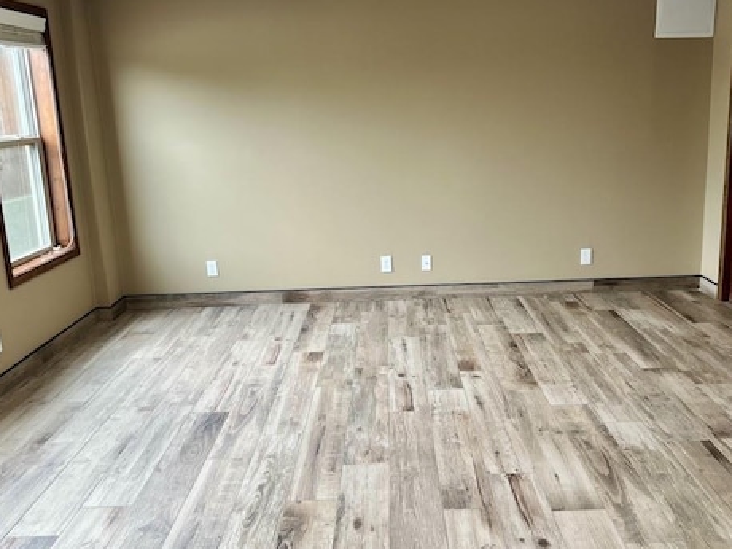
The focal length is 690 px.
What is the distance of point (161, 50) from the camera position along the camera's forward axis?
489 cm

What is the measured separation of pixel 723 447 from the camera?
111 inches

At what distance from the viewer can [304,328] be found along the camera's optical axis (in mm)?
4679

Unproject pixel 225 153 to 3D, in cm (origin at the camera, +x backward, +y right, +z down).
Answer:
(-504, -101, -87)

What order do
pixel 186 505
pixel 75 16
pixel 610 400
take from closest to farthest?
1. pixel 186 505
2. pixel 610 400
3. pixel 75 16

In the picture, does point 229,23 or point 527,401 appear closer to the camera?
point 527,401

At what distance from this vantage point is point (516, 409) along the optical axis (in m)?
3.31

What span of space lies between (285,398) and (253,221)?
1.95 metres

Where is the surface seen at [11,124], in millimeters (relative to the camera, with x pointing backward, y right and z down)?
(-4274, -2133, -903)

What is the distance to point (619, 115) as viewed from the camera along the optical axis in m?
4.90

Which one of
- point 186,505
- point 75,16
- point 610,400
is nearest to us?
point 186,505

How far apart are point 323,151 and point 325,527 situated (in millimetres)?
3140

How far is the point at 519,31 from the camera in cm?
480

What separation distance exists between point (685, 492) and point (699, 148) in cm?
321

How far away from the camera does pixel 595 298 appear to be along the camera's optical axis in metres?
5.07

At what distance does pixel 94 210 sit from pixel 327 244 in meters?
1.65

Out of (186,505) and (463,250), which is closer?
(186,505)

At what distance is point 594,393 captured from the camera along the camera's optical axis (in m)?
3.44

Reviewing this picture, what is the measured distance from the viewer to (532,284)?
5.24 metres

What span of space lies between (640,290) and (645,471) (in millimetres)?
2778

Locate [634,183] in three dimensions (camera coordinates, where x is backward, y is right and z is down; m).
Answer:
(-5.02, 1.98, -0.67)

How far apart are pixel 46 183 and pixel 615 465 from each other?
387 centimetres

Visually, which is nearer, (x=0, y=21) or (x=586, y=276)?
(x=0, y=21)
